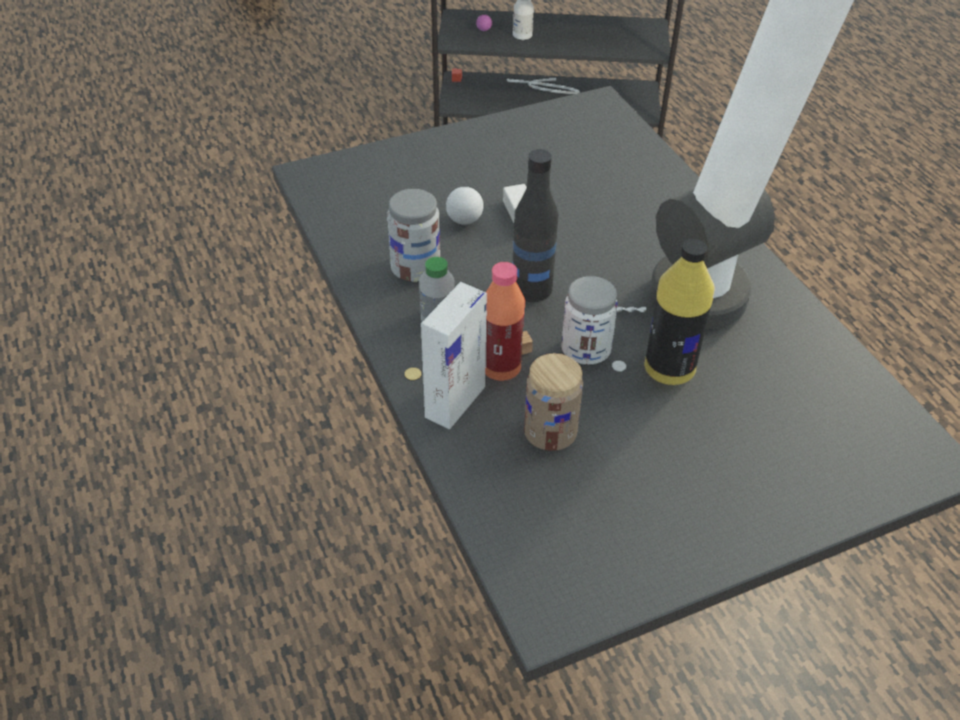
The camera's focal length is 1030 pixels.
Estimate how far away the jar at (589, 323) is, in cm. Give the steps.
Actual size ≈ 11.9 cm
Opposite edges: (585, 363), (594, 276)
Apparent size = √((594 − 585)² + (363 − 276)²) = 87 px
Depth = focal length × actual size / apparent size = 1030 × 11.9 / 87 = 140.9 cm
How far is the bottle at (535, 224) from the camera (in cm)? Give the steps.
Actual size ≈ 5.8 cm
Opposite edges: (514, 224), (557, 226)
Apparent size = √((557 − 514)² + (226 − 224)²) = 43 px
Depth = focal length × actual size / apparent size = 1030 × 5.8 / 43 = 138.9 cm
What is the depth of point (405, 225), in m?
1.437
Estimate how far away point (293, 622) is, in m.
2.089
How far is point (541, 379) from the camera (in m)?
1.224
